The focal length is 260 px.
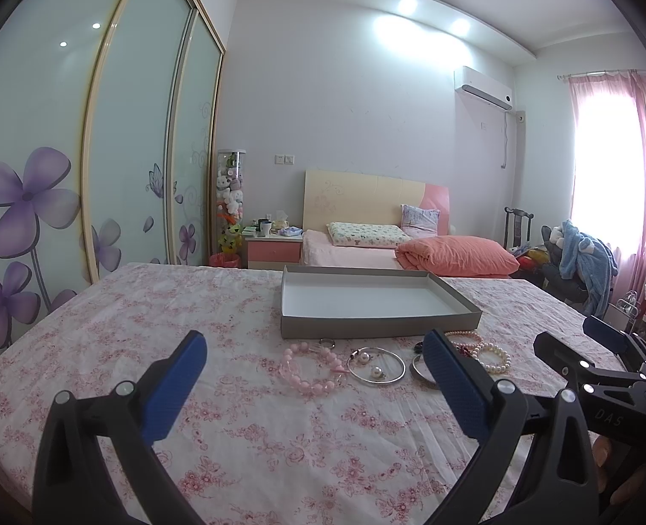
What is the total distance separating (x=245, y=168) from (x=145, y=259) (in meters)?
1.358

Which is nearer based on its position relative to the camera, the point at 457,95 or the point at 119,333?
the point at 119,333

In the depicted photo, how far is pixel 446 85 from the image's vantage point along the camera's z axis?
2152 mm

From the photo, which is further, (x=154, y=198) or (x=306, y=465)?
(x=154, y=198)

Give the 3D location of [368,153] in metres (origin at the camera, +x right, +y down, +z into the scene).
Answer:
(0.435, -1.035, 2.321)

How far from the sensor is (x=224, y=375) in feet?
0.844

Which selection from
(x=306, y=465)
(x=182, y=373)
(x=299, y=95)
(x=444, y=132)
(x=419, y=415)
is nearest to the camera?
(x=182, y=373)

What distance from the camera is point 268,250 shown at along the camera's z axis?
2.116m

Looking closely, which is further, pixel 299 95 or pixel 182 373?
pixel 299 95

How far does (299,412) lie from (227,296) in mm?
278

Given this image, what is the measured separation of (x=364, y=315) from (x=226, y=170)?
6.734 feet

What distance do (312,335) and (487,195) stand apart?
312.6 cm

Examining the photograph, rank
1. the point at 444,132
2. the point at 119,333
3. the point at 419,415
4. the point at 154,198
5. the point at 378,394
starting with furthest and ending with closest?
the point at 444,132 > the point at 154,198 > the point at 119,333 > the point at 378,394 > the point at 419,415

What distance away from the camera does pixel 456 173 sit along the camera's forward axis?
2473mm

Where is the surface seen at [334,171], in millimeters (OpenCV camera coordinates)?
(114, -849, 2332)

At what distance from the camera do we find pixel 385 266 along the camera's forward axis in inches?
65.14

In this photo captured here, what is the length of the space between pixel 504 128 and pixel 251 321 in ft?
11.686

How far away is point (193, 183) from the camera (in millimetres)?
1804

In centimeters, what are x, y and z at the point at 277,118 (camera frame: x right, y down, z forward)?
(-41.2, -132.1, 212.3)

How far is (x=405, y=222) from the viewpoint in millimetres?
2367

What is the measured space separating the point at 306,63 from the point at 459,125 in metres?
1.749

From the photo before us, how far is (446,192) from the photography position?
2.458m

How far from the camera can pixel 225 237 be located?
7.112 feet
